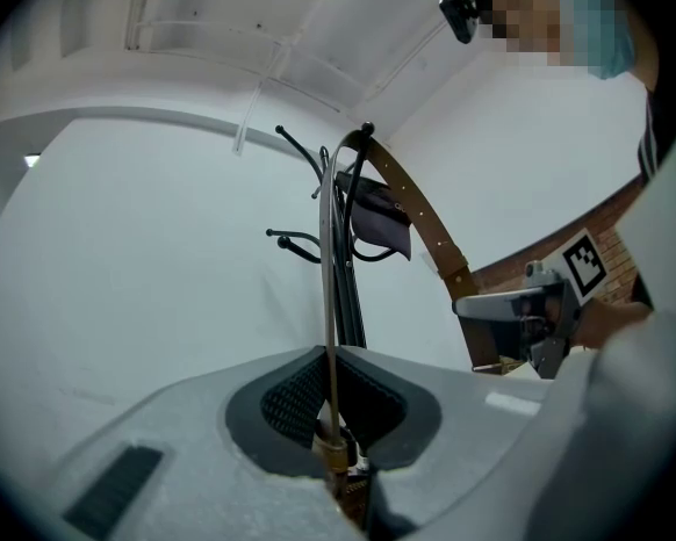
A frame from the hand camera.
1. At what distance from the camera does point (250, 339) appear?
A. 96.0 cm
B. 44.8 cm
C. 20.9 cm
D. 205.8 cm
B.
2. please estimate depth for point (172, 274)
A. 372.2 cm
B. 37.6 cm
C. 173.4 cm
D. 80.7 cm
B.
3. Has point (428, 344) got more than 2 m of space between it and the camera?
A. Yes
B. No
B.
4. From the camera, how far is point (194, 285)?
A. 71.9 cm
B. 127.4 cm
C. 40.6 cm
C.
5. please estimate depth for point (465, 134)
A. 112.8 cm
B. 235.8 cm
A.
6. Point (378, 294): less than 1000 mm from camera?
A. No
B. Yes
B.
